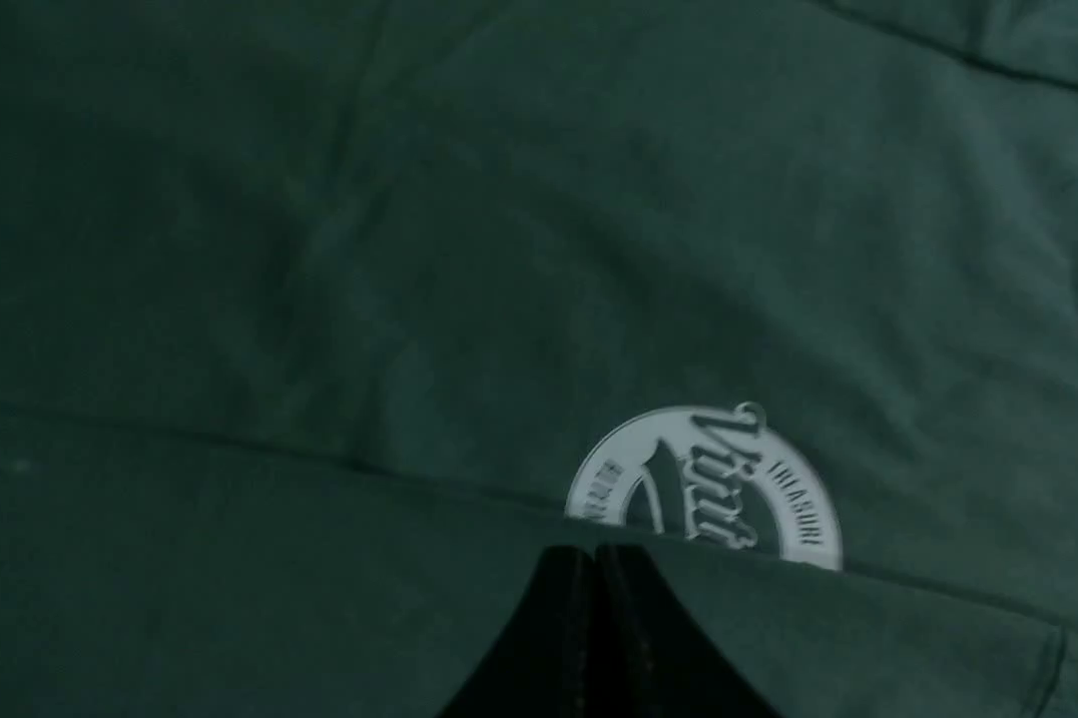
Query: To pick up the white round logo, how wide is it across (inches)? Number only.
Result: 1.6
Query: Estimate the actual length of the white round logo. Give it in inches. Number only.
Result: 2.8
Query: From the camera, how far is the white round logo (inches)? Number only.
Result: 10.9
